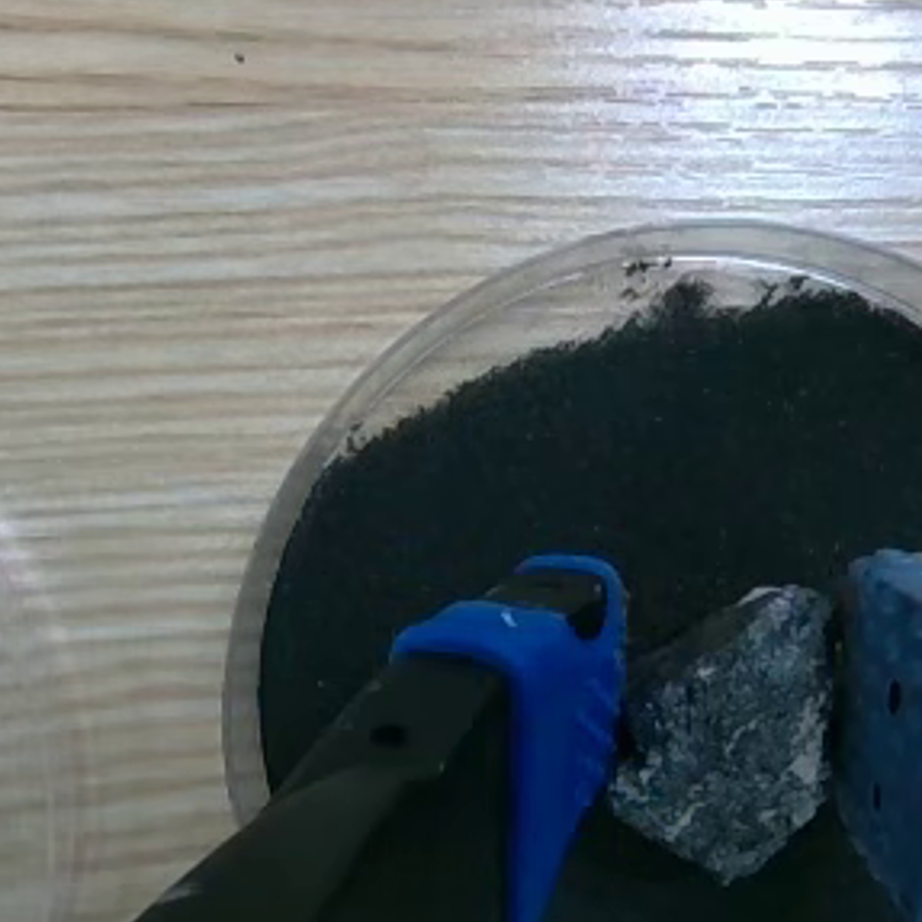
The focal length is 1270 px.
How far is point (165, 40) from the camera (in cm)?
12.6
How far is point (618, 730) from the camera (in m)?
0.144
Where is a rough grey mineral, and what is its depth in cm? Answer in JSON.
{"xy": [727, 705], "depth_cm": 13.9}
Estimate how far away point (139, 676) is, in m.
0.131
